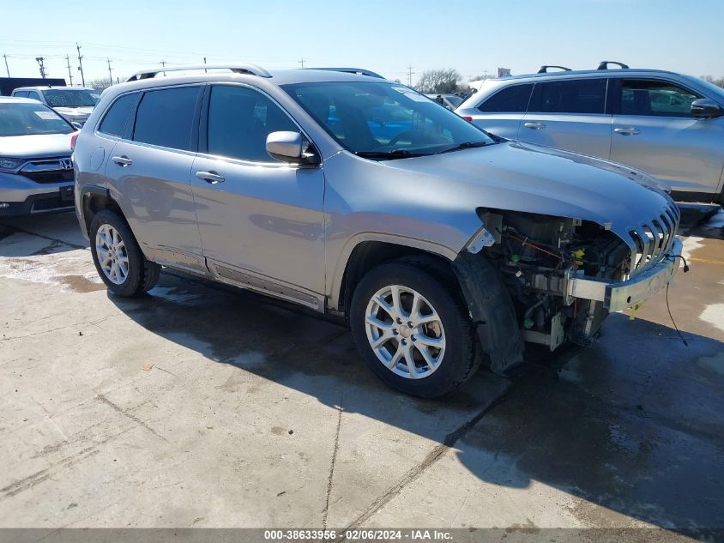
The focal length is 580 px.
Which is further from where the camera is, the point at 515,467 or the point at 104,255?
the point at 104,255

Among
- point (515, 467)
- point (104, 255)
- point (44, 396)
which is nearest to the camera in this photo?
point (515, 467)

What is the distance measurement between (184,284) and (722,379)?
15.2ft

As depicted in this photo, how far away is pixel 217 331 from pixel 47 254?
367 centimetres

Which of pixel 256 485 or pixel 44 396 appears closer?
pixel 256 485

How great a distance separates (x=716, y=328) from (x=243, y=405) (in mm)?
3591

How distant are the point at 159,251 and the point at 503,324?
9.69ft

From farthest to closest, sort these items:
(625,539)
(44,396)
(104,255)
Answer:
(104,255), (44,396), (625,539)

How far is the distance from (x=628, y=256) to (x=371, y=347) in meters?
1.56

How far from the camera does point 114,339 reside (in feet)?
14.9

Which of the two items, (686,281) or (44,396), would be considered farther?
(686,281)

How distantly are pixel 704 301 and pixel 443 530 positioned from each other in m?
3.71

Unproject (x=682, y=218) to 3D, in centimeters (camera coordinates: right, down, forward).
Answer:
(449, -75, 818)

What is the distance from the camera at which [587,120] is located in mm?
7466

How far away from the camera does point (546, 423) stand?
10.7 feet

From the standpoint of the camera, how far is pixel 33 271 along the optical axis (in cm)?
637

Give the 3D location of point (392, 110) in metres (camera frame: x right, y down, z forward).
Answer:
(0.22, -1.17, 4.25)

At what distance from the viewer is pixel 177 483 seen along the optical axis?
285 centimetres

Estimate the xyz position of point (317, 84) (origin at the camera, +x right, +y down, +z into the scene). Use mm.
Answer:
(-313, -1325, 4137)

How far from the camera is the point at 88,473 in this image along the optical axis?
9.67 feet

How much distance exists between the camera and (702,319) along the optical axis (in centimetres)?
466

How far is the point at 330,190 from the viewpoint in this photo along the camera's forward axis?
3.54 metres

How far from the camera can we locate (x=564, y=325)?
3376 mm
